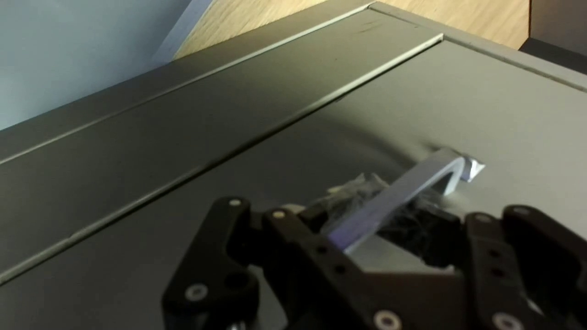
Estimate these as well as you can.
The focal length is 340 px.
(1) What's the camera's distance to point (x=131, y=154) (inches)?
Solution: 8in, roughly.
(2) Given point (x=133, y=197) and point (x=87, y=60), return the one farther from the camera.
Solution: Point (x=87, y=60) sits farther back.
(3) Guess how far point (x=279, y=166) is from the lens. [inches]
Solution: That's 8in.
